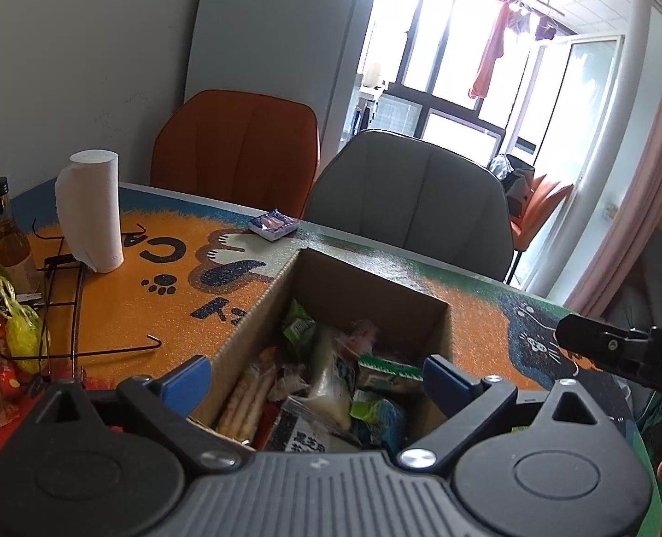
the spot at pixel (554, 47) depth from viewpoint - 1971 millimeters
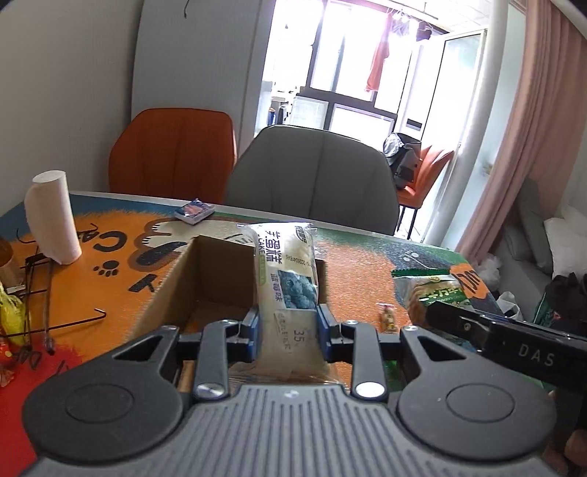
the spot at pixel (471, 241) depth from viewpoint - 1714 millimeters
